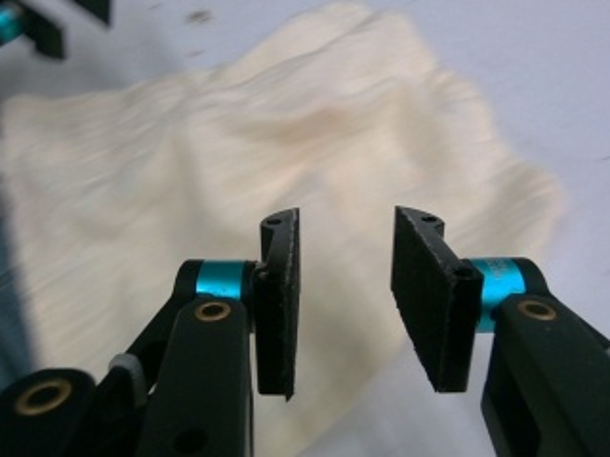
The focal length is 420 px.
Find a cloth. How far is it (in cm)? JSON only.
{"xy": [216, 162], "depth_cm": 24.1}
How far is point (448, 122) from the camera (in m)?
0.24
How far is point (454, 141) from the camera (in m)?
0.23
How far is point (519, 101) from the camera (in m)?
0.24
